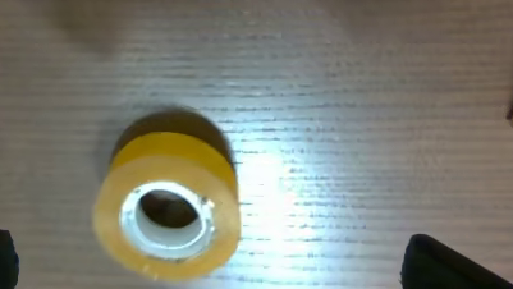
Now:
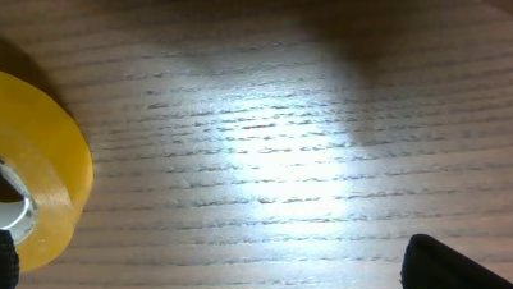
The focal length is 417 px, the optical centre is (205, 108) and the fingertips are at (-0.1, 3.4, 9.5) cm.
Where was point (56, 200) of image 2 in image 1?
[230, 220]
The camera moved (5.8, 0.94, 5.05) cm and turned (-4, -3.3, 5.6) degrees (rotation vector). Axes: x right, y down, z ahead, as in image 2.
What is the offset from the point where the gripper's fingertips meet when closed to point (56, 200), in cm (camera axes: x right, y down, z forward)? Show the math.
Same point in image 1: (230, 220)
Lens distortion: small
Without the rotation = (230, 220) rotated by (4, 3.3, -5.6) degrees = (263, 186)
Shift in x = 263 − 56 = 207 px
Pixels from centre = 263 − 205 = 58 px
Depth = (focal length × move right − pixels from centre × move ahead) / shift = (417 × 5.8 − 58 × 5.05) / 207 = (2418.6 − 292.9) / 207 = 2125.7 / 207 = 10.3 cm
Right of the camera = (x − centre x) × depth / focal length = (56 − 205) × 10.3 / 417 = -3.7 cm
Down from the camera = (y − centre y) × depth / focal length = (200 − 108) × 10.3 / 417 = 2.3 cm
Offset = (right, down, depth) − fingertips = (-3.7, 2.3, 10.3) − (-0.1, 3.4, 9.5) = (-3.6, -1.1, 0.8) cm
If I closed now, would that point be between the fingertips? maybe
